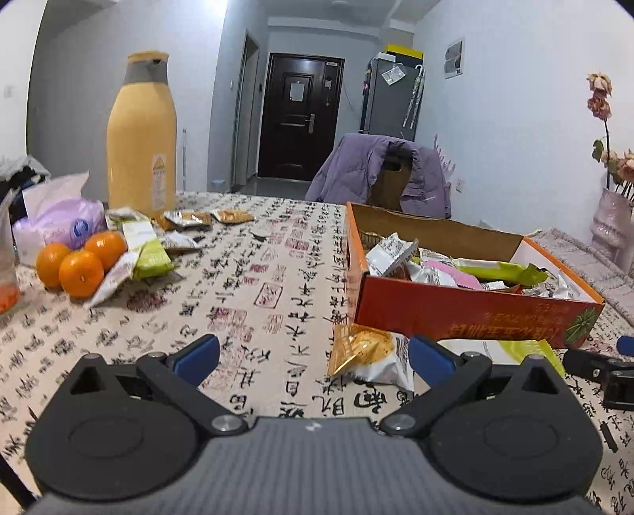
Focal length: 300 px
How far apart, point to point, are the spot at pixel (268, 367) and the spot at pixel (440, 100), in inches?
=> Just about 105.3 in.
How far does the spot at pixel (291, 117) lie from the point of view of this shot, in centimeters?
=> It's roughly 427.9 cm from the lens.
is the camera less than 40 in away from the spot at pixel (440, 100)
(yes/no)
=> No.
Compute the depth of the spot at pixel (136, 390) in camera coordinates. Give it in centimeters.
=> 8.0 cm.
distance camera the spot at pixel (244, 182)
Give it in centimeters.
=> Maybe 402.2 cm.
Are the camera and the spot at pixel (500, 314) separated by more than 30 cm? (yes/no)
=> No.
